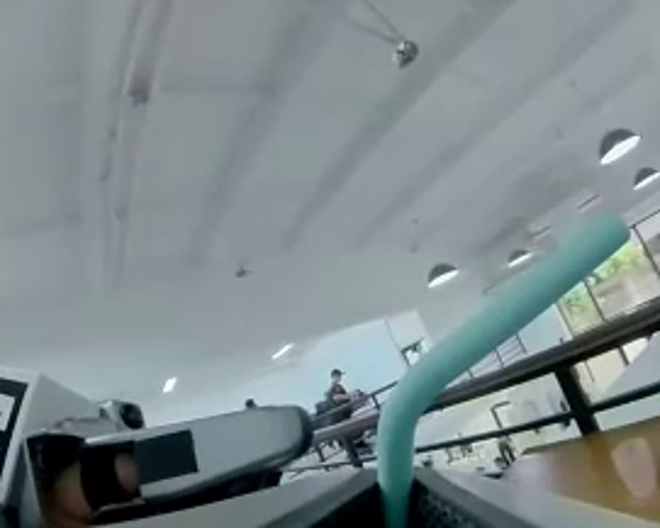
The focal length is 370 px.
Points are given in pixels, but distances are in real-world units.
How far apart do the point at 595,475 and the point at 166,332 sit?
551.0 cm

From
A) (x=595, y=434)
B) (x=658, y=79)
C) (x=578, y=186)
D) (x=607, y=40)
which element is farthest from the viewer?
(x=578, y=186)

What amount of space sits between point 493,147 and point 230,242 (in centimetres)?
401.1

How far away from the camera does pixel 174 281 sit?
17.210 feet

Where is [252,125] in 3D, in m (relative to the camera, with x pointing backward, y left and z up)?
(-3.434, 0.759, 1.316)

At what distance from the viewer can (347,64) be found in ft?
10.549

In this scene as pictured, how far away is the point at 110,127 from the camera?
258.9cm

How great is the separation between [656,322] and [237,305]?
5.466m

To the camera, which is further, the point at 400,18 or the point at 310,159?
the point at 310,159

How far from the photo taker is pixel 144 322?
5.080 metres

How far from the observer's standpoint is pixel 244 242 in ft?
17.105

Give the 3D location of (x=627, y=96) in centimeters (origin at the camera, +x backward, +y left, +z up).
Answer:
(-432.3, -448.7, 275.4)

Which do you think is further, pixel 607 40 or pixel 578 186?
pixel 578 186

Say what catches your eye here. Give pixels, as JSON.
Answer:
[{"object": "straw", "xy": [461, 334]}]

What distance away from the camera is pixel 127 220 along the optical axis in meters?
3.527

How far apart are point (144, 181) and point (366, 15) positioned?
8.318ft

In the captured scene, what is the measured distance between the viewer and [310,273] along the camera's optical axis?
614.0cm

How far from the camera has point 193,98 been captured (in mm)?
2938
